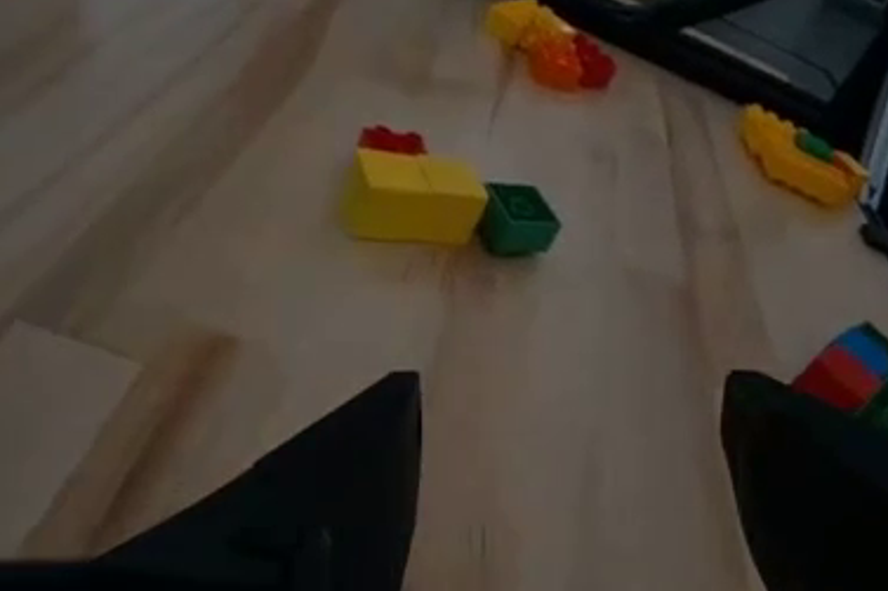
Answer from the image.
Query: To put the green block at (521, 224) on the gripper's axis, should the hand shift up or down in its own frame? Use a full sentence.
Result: For pointing at the green block at (521, 224), the required vertical shift in gripper coordinates is down.
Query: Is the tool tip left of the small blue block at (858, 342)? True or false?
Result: True
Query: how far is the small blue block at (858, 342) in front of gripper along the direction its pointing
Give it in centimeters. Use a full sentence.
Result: The forward offset of the small blue block at (858, 342) from the gripper's fingertips along the gripper's axis is 27.4 centimeters.
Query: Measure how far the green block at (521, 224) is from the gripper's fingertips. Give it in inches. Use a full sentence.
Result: From the end effector fingertips to the green block at (521, 224) it is 10.5 inches.
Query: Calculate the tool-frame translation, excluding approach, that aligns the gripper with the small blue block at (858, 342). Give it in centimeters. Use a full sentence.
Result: To center the small blue block at (858, 342) on the tool axis, the gripper moves 17.6 centimeters right and 11.6 centimeters down.
